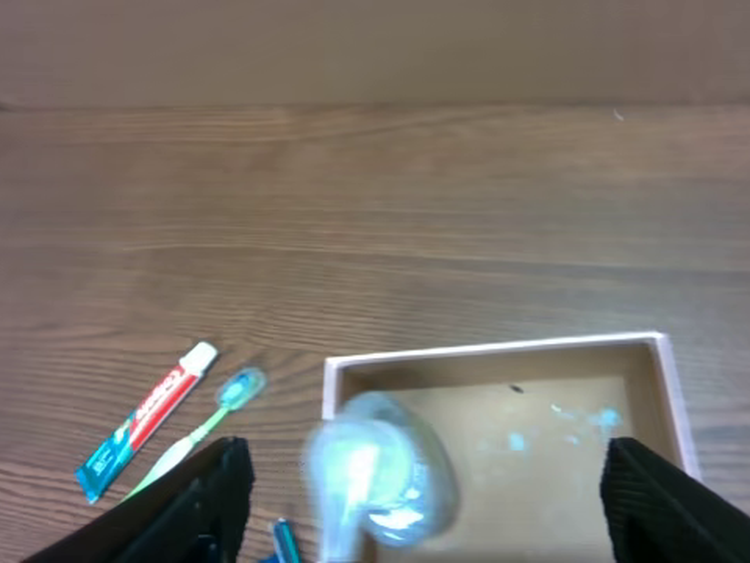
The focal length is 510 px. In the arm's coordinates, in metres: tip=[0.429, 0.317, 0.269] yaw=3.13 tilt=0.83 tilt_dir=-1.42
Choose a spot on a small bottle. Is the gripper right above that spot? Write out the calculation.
Small bottle: at (377, 459)
Going straight down, the gripper lands at: (491, 480)
Gap right in the picture ≈ -0.044 m
Gap up in the picture ≈ 0.007 m
Picture right, in the arm's axes = (cos(yaw), sin(yaw)) = (cos(3.13), sin(3.13)) = (-1.000, 0.012)
Picture up, in the arm's axes = (-sin(yaw), cos(yaw)) = (-0.012, -1.000)
Move = gap right * picture right + gap up * picture up = -0.044 * (-1.000, 0.012) + 0.007 * (-0.012, -1.000) = (0.044, -0.008) m
New position = tip + move = (0.429, 0.317) + (0.044, -0.008) = (0.473, 0.309) m
Distance to move = sqrt(0.044^2 + (-0.008)^2) = 0.045 m
Lined up (within 0.02 m)? 0.045 >= 0.02, so no
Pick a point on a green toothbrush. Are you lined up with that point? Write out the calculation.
Green toothbrush: at (244, 385)
Going straight down, the gripper lands at: (491, 480)
Gap right in the picture ≈ -0.186 m
Gap up in the picture ≈ 0.068 m
Picture right, in the arm's axes = (cos(yaw), sin(yaw)) = (cos(3.13), sin(3.13)) = (-1.000, 0.012)
Picture up, in the arm's axes = (-sin(yaw), cos(yaw)) = (-0.012, -1.000)
Move = gap right * picture right + gap up * picture up = -0.186 * (-1.000, 0.012) + 0.068 * (-0.012, -1.000) = (0.185, -0.070) m
New position = tip + move = (0.429, 0.317) + (0.185, -0.070) = (0.614, 0.247) m
Distance to move = sqrt(0.185^2 + (-0.070)^2) = 0.198 m
Lined up (within 0.02 m)? 0.198 >= 0.02, so no
